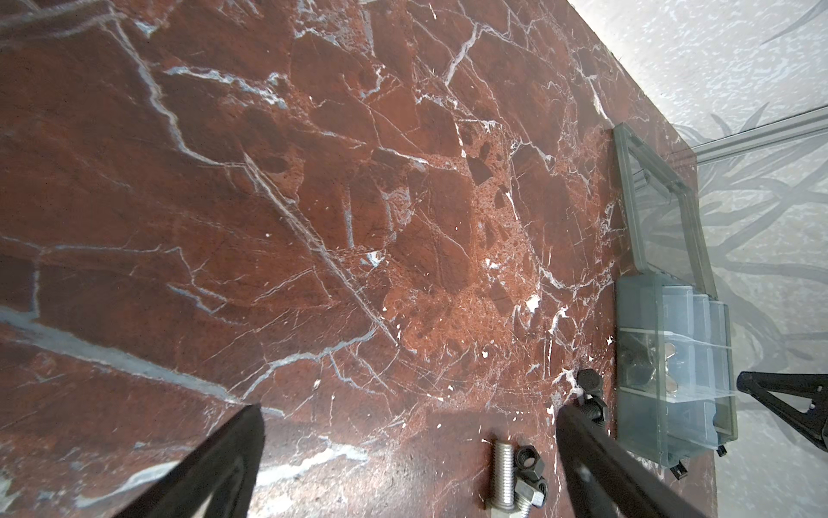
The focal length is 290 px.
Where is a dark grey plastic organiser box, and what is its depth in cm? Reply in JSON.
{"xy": [677, 387], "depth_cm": 34.8}
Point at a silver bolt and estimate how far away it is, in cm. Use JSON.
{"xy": [504, 452], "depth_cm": 23.0}
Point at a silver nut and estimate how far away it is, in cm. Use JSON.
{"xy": [527, 490], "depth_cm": 22.8}
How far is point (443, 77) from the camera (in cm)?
24.3
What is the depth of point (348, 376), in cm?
17.8
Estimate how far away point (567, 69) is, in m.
0.359
